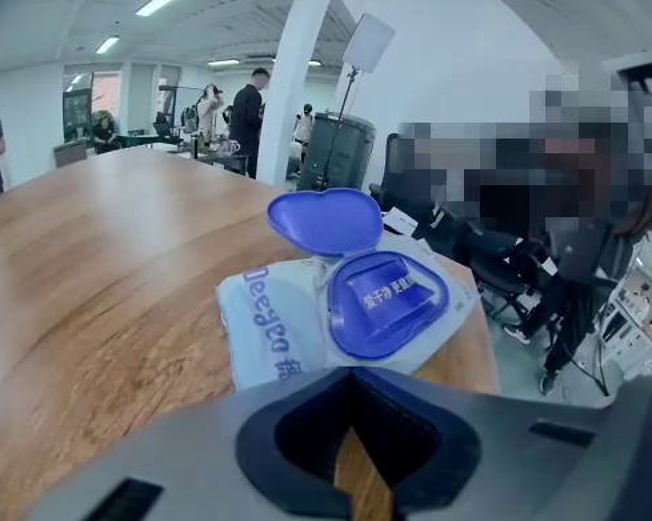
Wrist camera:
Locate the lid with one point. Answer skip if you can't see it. column 324, row 217
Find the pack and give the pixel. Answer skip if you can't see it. column 268, row 332
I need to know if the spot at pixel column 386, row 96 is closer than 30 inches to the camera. no
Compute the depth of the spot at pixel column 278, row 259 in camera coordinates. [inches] 7.9
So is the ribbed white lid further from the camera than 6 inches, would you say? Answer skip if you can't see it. skip
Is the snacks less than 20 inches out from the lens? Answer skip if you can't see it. skip
